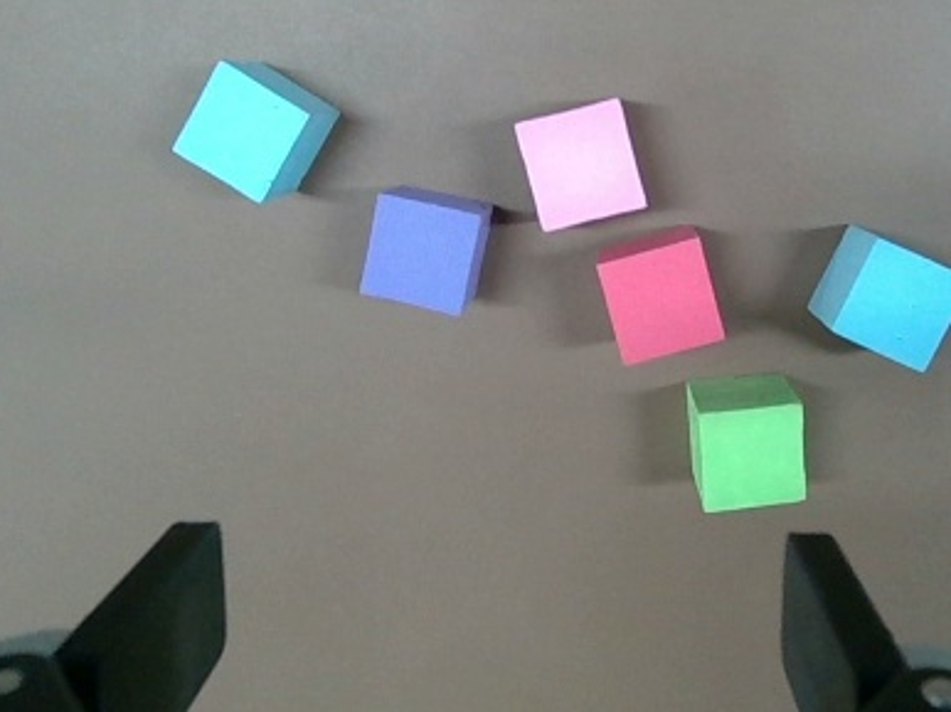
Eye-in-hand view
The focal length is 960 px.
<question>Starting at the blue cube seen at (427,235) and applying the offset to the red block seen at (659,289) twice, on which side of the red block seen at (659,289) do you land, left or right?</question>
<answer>right</answer>
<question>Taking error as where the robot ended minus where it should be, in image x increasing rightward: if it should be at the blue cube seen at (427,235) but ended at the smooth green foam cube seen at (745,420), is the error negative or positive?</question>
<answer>positive</answer>
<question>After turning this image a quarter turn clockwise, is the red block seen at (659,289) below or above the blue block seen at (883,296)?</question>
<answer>above</answer>
